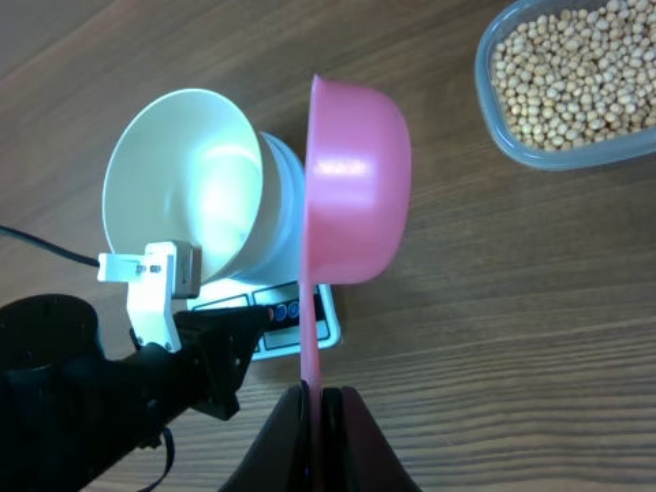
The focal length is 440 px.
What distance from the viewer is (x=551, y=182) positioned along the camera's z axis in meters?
0.336

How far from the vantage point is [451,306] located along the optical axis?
0.357 meters

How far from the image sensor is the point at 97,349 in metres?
0.242

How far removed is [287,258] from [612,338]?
0.256 metres

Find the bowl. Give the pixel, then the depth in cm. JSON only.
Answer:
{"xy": [185, 178], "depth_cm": 42.9}

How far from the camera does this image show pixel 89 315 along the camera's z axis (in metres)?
0.239

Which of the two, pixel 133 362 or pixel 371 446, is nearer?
pixel 371 446

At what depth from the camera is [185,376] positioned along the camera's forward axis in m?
0.306

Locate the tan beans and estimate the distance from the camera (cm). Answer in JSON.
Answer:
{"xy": [612, 62], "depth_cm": 28.5}

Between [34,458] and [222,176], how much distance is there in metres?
0.265

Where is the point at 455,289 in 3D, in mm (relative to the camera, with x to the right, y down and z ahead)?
(103, 34, 357)

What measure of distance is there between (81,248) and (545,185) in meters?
0.523

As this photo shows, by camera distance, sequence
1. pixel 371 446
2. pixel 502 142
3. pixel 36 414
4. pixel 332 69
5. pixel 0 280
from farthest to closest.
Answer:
pixel 0 280
pixel 332 69
pixel 502 142
pixel 36 414
pixel 371 446

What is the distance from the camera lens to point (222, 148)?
0.415m

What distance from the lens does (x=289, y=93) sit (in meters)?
0.442

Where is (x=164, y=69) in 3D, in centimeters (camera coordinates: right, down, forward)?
(-19.3, -21.0, 51.9)

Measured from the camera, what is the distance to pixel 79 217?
557 mm

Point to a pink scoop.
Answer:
(356, 178)

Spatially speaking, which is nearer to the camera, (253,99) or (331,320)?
(331,320)

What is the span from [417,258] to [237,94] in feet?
0.860
